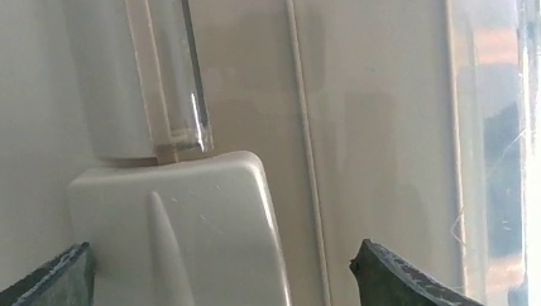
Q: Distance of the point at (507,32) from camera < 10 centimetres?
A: no
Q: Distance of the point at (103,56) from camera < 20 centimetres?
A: yes
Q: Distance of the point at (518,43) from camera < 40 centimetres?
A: yes
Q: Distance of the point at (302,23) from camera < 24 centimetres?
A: yes
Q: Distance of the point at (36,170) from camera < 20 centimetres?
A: yes
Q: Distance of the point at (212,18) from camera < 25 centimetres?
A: yes
